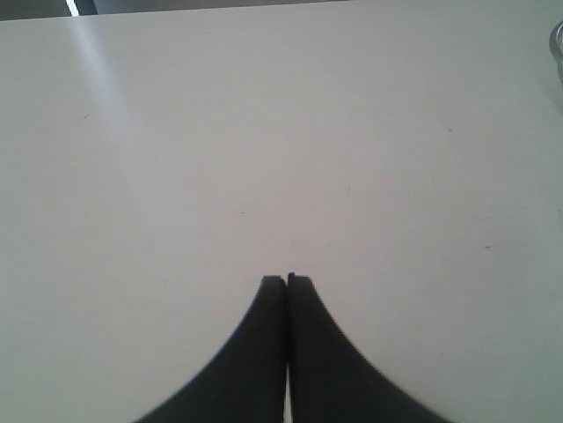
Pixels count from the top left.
Answer this for the image: pixel (151,344) closer to the camera than pixel (381,410)? Yes or no?
No.
how far away is pixel (83,338) from the camera in this shot
Roughly is fine. Tell me briefly.
Looking through the camera, pixel (83,338) is about 10 inches away.
camera to pixel (200,389) distance pls
Roughly is fine. Tell me briefly.
In this image, the depth of pixel (200,389) is roughly 3 inches.
Is pixel (326,25) less than 30 inches out from the lens? Yes or no?
Yes.
I'd like the distance from the camera to pixel (286,275). Roughly is fine. Tell me briefly.
From where the picture was taken, pixel (286,275) is about 11 inches away.
How far off is pixel (509,181) from whoever took this picture? Roughly is fine. Tell me briefly.
From the lens, pixel (509,181) is about 13 inches away.
Find the real distance, not the image one, between pixel (151,344) and pixel (381,410). Roughly is fine. Tell me briefly.
The actual distance between pixel (151,344) and pixel (381,410) is close to 9 inches.
Measure the straight-line distance from pixel (83,338) to pixel (326,25). Roughly is fine. Tell me briefly.
The direct distance between pixel (83,338) and pixel (326,25) works out to 20 inches.
